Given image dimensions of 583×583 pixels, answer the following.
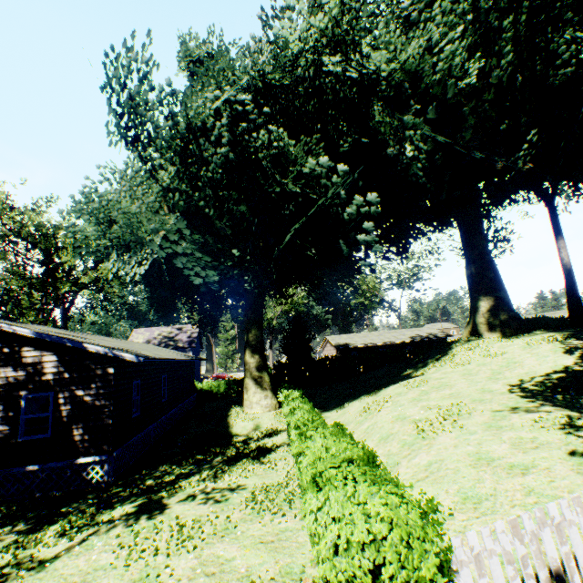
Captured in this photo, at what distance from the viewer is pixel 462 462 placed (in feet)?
24.4

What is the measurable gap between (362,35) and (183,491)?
17.6 metres

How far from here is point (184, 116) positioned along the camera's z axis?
441 inches

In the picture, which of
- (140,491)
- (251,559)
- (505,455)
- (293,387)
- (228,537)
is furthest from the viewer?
(293,387)

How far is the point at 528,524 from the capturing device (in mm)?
3521

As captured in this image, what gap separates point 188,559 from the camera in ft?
20.4

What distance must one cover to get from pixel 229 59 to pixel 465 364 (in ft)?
71.4

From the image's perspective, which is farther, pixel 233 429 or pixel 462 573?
pixel 233 429

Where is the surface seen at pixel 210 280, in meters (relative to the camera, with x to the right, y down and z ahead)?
(-4.23, -0.60, 15.28)

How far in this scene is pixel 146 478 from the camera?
1106 centimetres

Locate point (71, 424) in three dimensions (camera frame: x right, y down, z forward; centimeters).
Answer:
(-826, 501, 1095)

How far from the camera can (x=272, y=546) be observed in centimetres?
639

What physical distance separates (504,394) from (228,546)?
10.9m

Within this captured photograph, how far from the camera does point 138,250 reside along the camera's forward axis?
1720 centimetres

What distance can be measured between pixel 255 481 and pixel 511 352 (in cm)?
1485

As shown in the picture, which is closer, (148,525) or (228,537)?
(228,537)

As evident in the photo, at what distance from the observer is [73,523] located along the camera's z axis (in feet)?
26.7

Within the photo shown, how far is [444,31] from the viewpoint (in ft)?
40.9

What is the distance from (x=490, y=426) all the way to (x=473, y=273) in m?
15.0

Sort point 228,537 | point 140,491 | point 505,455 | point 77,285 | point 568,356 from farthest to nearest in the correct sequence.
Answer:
point 77,285
point 568,356
point 140,491
point 505,455
point 228,537

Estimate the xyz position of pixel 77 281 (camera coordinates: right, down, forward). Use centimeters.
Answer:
(-2174, -97, 2967)

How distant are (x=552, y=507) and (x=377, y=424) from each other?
8.20 m

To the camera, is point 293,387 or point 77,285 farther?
point 77,285
